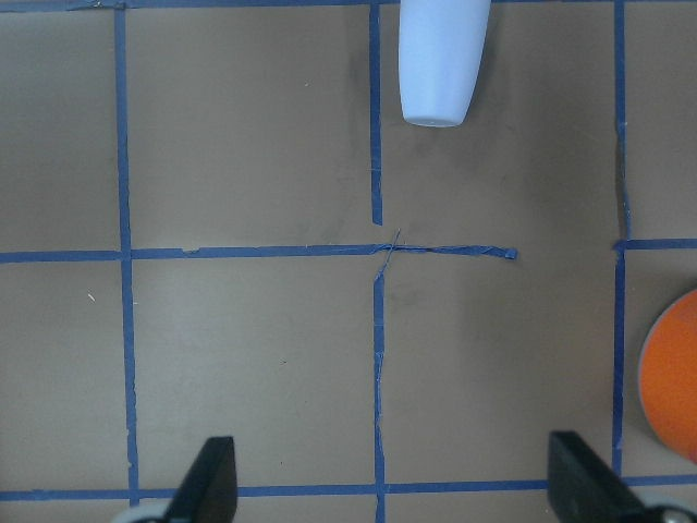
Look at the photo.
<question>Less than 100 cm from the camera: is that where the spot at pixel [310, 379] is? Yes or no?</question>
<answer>Yes</answer>
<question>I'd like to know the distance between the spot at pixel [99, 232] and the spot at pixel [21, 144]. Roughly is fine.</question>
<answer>I'd say 11 cm.</answer>
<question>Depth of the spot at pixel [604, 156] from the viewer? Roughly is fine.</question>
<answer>Its depth is about 49 cm.</answer>
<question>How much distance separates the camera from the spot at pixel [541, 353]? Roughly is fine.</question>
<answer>Depth: 50 cm.</answer>
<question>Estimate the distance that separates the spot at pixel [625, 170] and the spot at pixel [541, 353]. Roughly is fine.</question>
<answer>Around 20 cm, point to point.</answer>
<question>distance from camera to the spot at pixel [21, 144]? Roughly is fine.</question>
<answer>Around 48 cm.</answer>
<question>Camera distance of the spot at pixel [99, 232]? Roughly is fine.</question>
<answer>49 cm or so.</answer>
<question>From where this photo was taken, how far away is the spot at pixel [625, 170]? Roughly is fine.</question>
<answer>Approximately 49 cm.</answer>
